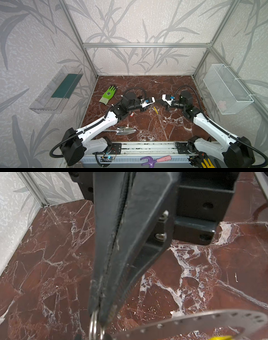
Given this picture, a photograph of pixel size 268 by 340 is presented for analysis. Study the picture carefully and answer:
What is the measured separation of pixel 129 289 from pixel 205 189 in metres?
0.07

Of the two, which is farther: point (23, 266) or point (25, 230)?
point (25, 230)

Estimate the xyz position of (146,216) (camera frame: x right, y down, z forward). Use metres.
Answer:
(0.005, -0.018, 0.098)

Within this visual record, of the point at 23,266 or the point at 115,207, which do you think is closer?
the point at 115,207

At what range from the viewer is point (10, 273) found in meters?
0.55

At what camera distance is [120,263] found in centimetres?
9.8

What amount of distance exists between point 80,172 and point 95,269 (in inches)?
2.47

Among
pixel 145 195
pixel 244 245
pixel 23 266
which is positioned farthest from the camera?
pixel 23 266

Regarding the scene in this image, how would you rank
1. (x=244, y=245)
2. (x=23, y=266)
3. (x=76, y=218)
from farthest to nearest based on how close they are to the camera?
1. (x=76, y=218)
2. (x=23, y=266)
3. (x=244, y=245)

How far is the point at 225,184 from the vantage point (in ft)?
0.38

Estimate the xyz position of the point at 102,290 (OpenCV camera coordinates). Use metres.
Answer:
(-0.017, 0.016, 0.099)

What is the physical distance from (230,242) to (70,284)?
1.164ft

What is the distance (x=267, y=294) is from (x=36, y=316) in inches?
17.48

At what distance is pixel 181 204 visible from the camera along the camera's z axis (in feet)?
0.43

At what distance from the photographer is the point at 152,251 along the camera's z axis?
5.40 inches

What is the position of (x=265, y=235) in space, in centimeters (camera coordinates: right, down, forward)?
(23.8, -4.0, 42.3)

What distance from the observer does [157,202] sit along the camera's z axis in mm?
98

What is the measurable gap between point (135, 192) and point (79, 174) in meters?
0.05

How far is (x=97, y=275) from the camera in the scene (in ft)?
0.33

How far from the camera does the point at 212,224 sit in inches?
5.41

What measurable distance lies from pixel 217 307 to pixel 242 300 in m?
0.04

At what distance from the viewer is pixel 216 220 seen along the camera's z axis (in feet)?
0.45

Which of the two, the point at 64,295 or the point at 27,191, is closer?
the point at 64,295
